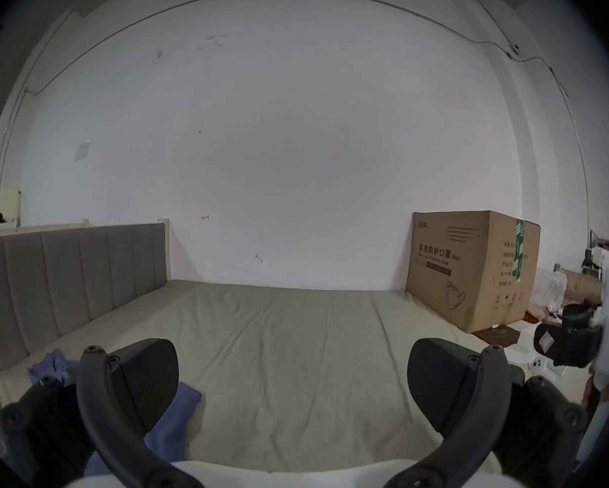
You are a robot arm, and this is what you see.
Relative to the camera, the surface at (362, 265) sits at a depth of 1.203 meters.
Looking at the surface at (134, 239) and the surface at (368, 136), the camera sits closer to the surface at (134, 239).
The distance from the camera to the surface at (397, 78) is 1.074 meters.
